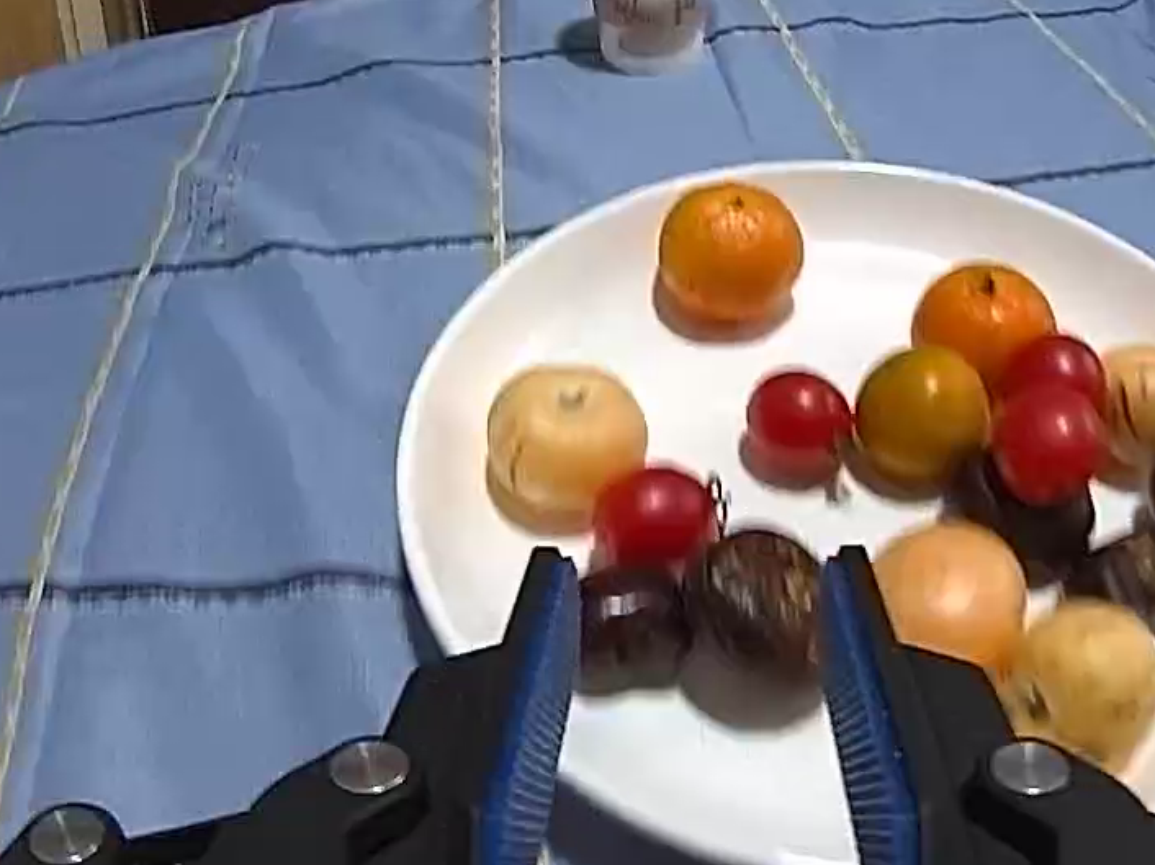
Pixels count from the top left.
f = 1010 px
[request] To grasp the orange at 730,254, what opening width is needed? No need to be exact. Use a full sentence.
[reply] The span of the orange at 730,254 from edge to edge is 2 in.
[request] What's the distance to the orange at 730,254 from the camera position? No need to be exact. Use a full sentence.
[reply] The z-distance from the camera to the orange at 730,254 is 12 in.
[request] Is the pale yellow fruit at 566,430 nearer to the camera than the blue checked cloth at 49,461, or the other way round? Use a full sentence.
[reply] Looking at the blue checked cloth at 49,461 and the pale yellow fruit at 566,430, the camera sits closer to the pale yellow fruit.
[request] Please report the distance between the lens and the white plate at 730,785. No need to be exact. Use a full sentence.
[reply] Judging by eye, the white plate at 730,785 is 8 in from the camera.
